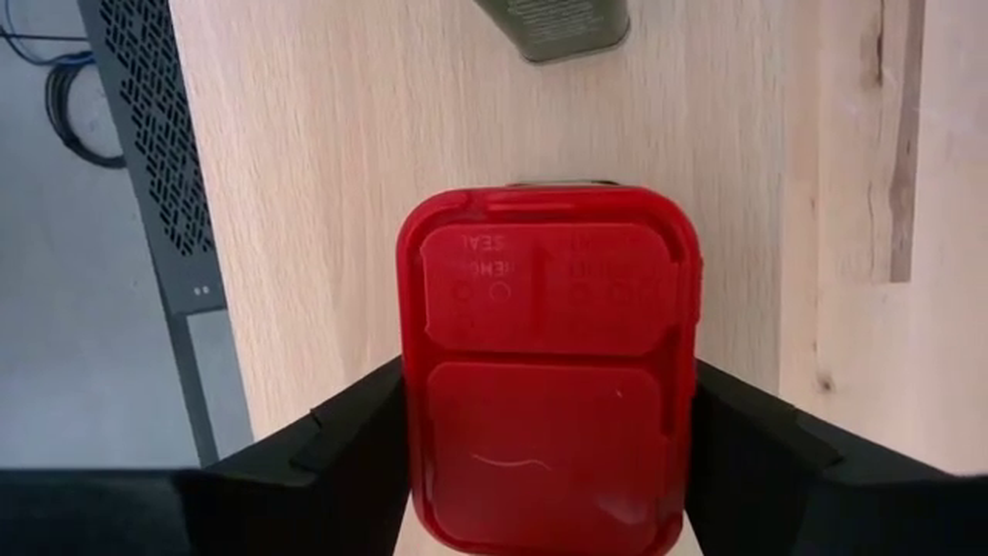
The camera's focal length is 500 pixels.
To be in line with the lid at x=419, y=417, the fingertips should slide 2.3 cm left.
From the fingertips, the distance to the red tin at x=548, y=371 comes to 3.1 cm.
